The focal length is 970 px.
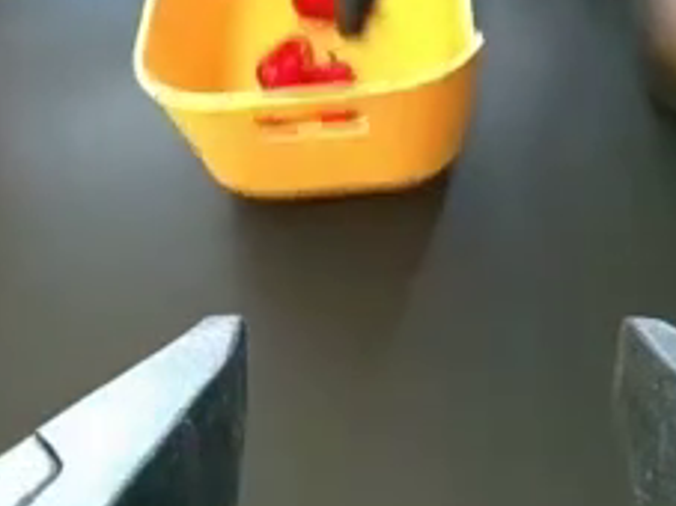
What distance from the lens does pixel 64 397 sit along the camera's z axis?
40.1 centimetres

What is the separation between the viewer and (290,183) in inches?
16.67

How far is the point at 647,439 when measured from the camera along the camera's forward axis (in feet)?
0.32

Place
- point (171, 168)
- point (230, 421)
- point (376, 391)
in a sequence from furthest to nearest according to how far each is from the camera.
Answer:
1. point (171, 168)
2. point (376, 391)
3. point (230, 421)

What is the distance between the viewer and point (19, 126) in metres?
0.50

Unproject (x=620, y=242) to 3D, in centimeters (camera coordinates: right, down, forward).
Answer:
(11.8, -0.5, 39.9)

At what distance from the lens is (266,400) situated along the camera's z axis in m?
0.39

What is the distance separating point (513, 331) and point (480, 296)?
0.069 ft

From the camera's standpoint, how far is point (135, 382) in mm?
88

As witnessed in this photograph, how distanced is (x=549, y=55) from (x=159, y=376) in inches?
16.12

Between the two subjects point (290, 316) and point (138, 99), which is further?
point (138, 99)

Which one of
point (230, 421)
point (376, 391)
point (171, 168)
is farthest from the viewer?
point (171, 168)

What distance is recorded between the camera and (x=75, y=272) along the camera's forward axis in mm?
436

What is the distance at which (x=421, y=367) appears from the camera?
0.38 meters

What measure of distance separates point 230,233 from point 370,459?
12.6 cm

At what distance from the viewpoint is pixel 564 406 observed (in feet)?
1.19

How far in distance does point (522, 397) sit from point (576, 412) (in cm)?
2.0

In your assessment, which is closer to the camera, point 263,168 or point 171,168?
point 263,168

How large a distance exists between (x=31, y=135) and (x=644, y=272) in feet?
1.00

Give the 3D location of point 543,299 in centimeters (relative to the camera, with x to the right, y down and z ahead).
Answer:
(8.3, 1.8, 38.9)

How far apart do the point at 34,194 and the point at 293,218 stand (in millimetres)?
131

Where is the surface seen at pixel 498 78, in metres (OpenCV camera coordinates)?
(0.078, -0.085, 0.462)
